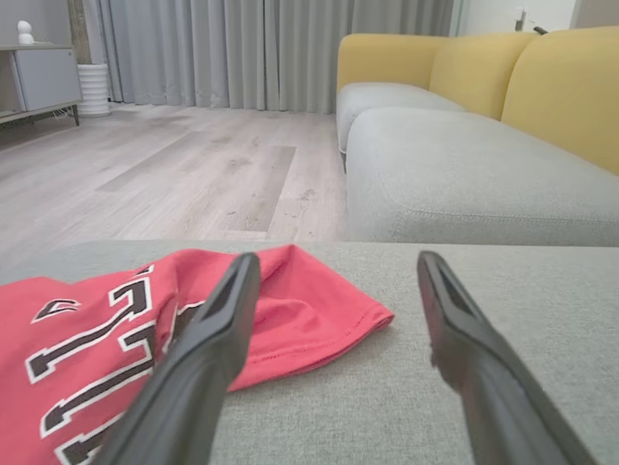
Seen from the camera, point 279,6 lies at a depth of 3298 millimeters.
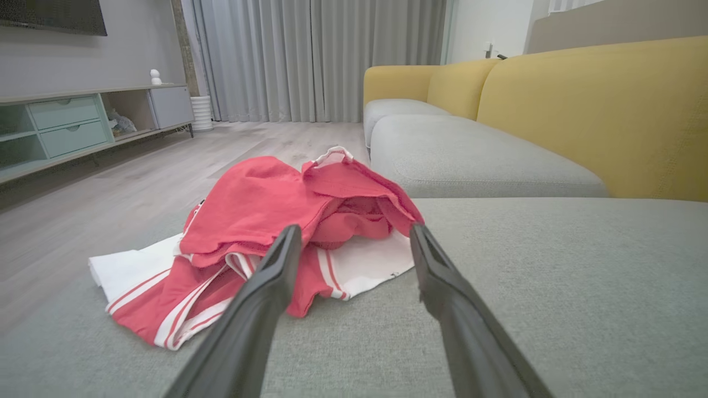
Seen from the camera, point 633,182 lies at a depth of 643 millimeters.
